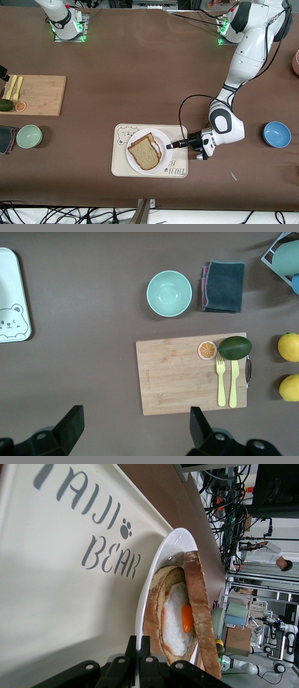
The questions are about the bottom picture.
measured distance pixel x=64, y=573 to the egg slice at x=175, y=618:
4.8 inches
the egg slice at x=175, y=618 camera range:
7.8 inches
nearest to cam (pixel x=91, y=633|pixel x=64, y=573):
Pixel x=64, y=573
pixel x=227, y=508 depth estimate:
25.9 inches
pixel x=193, y=660 distance from pixel x=210, y=473:
14.4 inches
foreground pick, pixel x=141, y=518 vs pixel x=91, y=481:
Pixel x=91, y=481
closer: pixel x=210, y=473 or pixel x=193, y=660:
Pixel x=193, y=660
